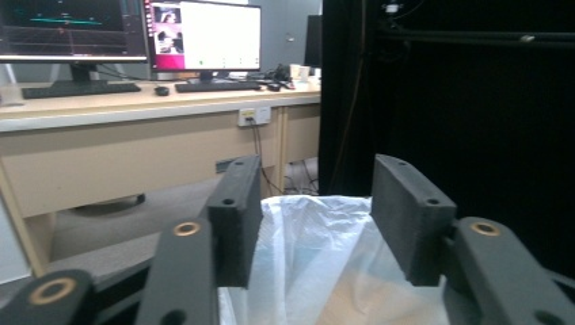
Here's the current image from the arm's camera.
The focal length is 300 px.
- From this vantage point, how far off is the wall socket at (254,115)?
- Estimated at 148.9 cm.
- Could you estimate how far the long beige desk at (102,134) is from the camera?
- Estimated at 118.8 cm.
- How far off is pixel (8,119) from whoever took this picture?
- 100.5 cm or so.
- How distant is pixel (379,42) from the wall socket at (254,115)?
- It's about 67.4 cm.
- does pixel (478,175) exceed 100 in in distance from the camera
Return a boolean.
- False
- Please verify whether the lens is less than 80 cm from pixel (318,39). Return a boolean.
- False
